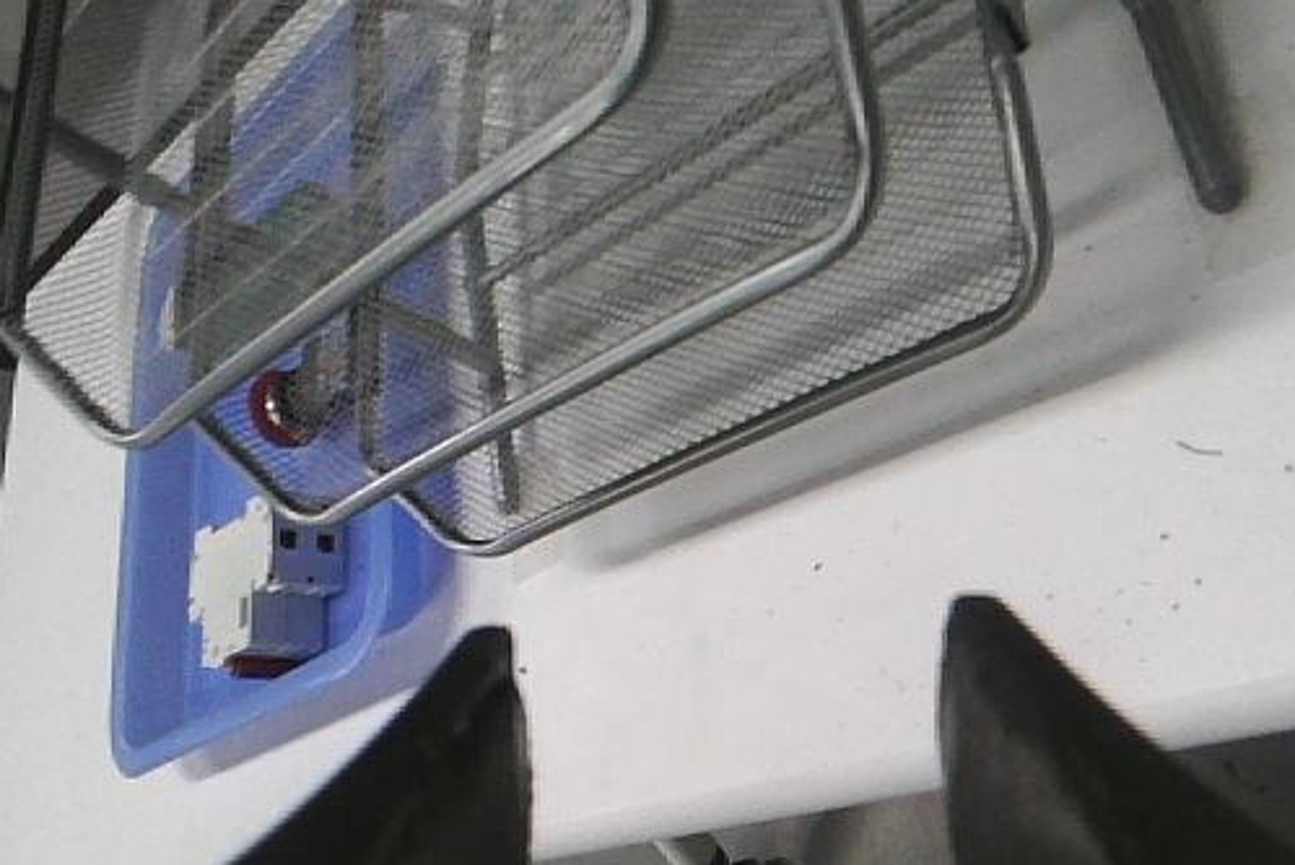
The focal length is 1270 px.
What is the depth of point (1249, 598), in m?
0.28
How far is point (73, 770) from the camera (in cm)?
71.7
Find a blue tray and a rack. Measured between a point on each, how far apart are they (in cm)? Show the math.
Blue tray: at (172, 702), depth: about 64.6 cm
Rack: at (507, 136), depth: about 24.1 cm
Offset in the image plane: about 31.6 cm
Depth offset = 64.6 - 24.1 = 40.5 cm
Total distance = sqrt(offset in the image plane^2 + depth offset^2) = sqrt(31.6^2 + 40.5^2) = 51.4 cm
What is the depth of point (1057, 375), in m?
0.33
